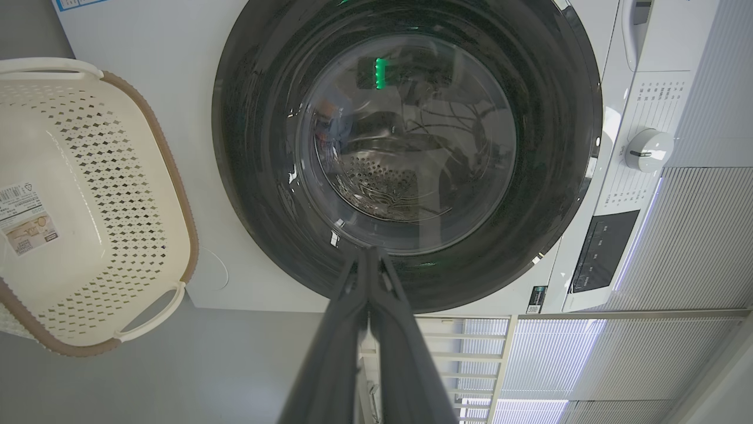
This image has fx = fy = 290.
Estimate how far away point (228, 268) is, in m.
0.492
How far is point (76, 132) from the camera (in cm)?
34.9
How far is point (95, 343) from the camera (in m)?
0.283
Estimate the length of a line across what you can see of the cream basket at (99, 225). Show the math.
Physical size ≈ 29.3 cm
Edge pixels: (99, 70), (99, 353)
Size in the image = 353 − 70 = 283 px
